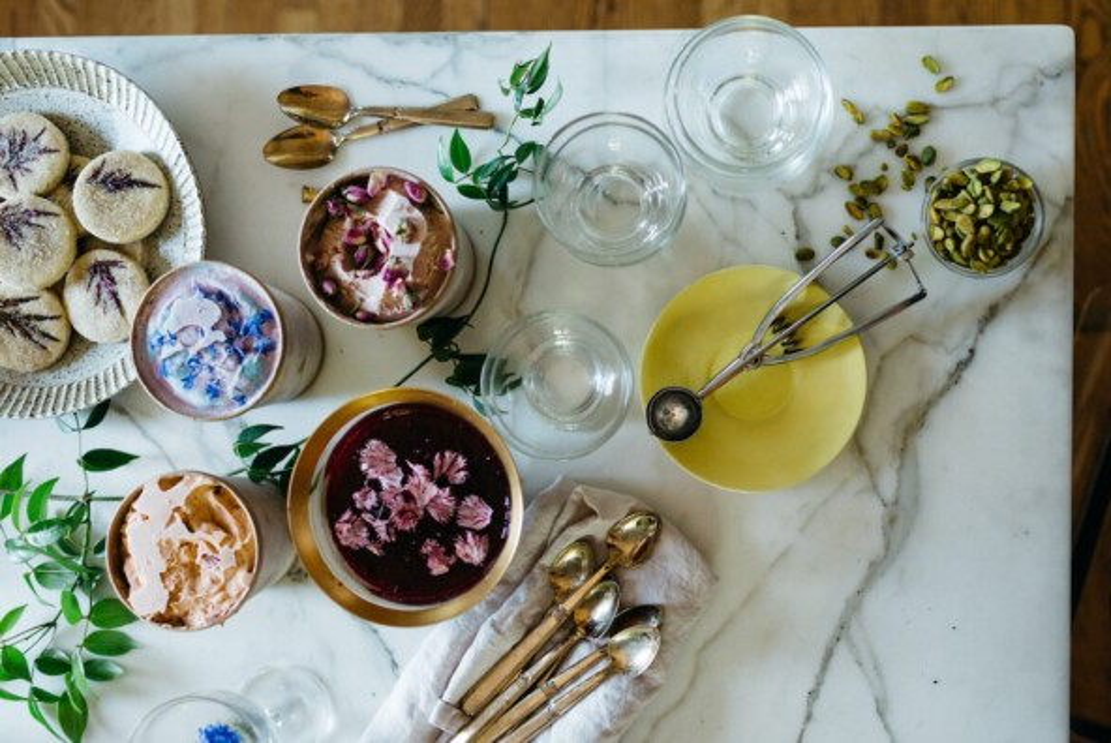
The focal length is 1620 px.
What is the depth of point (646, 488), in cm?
108.2
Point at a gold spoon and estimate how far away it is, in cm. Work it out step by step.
Location: (342, 109)
Edges: (278, 102), (492, 122)
Size in the image = √((492 - 278)² + (122 - 102)²) = 215 px
Actual size ≈ 14.4 cm
Depth = focal length · actual size / size in the image = 1620 · 14.4 / 215 = 108.5 cm
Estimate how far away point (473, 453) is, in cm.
100.0
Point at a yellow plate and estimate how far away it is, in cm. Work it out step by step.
Location: (762, 398)
Edges: (687, 288), (819, 470)
Size in the image = √((819 - 687)² + (470 - 288)²) = 225 px
Actual size ≈ 14.6 cm
Depth = focal length · actual size / size in the image = 1620 · 14.6 / 225 = 105.1 cm
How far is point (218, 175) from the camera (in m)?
1.108
